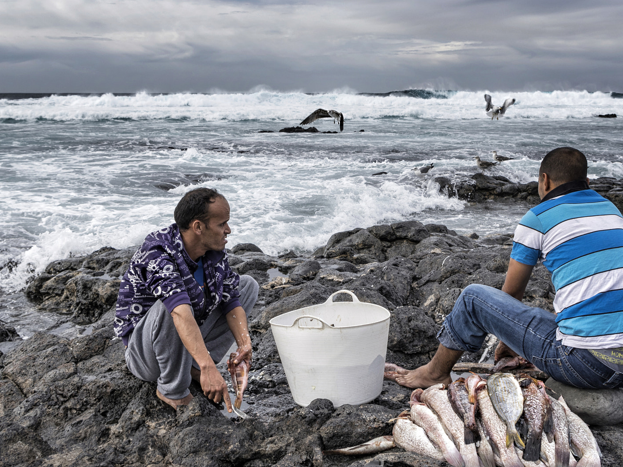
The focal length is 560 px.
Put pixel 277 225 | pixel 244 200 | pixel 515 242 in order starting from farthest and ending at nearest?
pixel 244 200 → pixel 277 225 → pixel 515 242

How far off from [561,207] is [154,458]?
2189 mm

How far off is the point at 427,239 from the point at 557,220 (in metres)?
4.46

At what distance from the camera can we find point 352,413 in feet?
8.69

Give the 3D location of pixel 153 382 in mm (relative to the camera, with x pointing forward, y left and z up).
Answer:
(2924, 799, -754)

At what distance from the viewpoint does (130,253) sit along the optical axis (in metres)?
6.48

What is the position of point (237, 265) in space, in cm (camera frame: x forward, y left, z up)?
(618, 80, -35)

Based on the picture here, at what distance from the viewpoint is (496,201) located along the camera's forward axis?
440 inches

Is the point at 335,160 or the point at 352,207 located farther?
the point at 335,160

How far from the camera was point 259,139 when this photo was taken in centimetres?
2183

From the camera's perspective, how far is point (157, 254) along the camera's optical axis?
263 centimetres

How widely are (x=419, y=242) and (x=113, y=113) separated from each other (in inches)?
1223

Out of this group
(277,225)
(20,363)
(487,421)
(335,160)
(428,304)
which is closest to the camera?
(487,421)

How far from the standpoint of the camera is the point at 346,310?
3251 mm

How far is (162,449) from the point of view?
8.85 feet

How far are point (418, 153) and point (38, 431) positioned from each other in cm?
1548

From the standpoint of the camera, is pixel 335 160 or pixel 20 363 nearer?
pixel 20 363

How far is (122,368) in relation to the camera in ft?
10.6

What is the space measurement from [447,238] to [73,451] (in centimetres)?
521

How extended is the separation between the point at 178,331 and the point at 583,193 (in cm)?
195

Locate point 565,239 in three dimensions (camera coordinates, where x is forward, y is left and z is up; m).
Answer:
(2.44, -1.14, -0.02)

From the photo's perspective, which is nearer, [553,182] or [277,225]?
[553,182]

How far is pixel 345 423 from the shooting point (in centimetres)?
259
